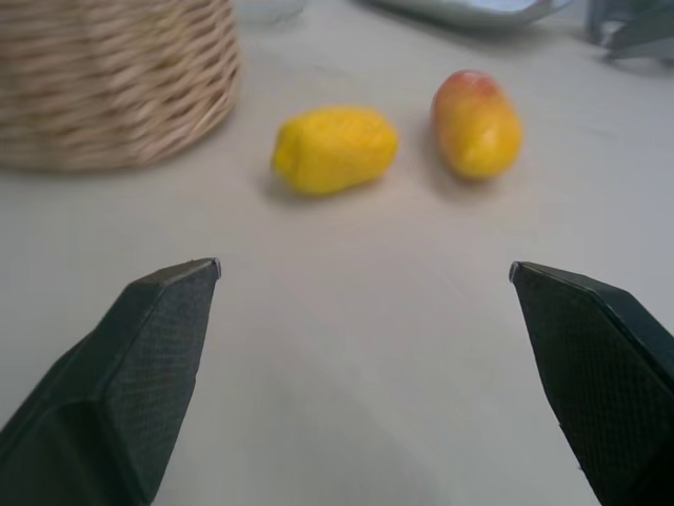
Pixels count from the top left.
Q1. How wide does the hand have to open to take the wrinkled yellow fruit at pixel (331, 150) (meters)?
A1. The wrinkled yellow fruit at pixel (331, 150): about 0.045 m.

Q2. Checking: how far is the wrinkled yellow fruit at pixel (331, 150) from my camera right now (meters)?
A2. The camera is 0.227 m from the wrinkled yellow fruit at pixel (331, 150).

